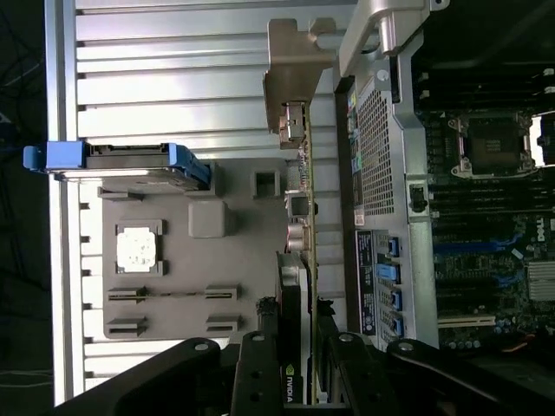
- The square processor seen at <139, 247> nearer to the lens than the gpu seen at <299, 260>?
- No
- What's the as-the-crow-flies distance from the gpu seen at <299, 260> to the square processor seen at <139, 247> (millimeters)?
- Around 288 millimeters
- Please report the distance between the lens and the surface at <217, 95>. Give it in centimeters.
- Around 41.3 centimeters
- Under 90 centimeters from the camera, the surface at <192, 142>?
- Yes
